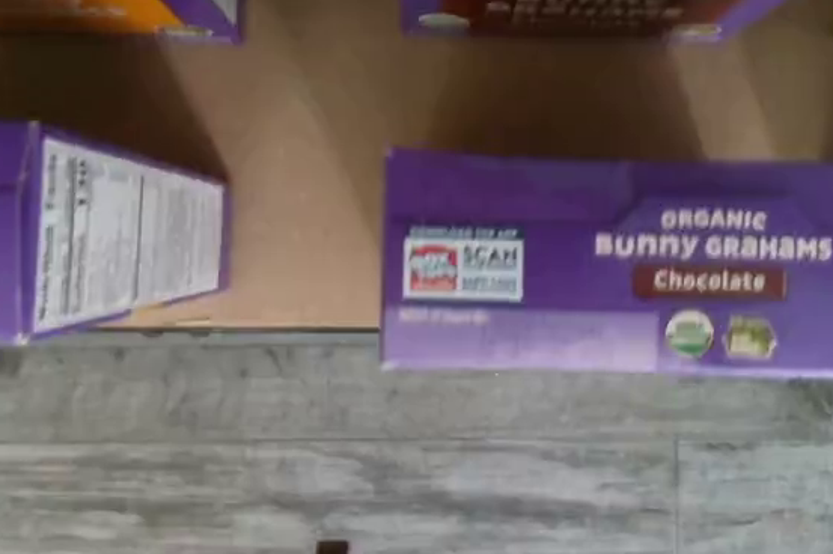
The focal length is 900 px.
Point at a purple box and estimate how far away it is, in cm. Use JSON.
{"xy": [59, 234], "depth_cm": 20.5}
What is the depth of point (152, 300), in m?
0.278
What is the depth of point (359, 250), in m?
0.389
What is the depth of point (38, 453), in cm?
45.3
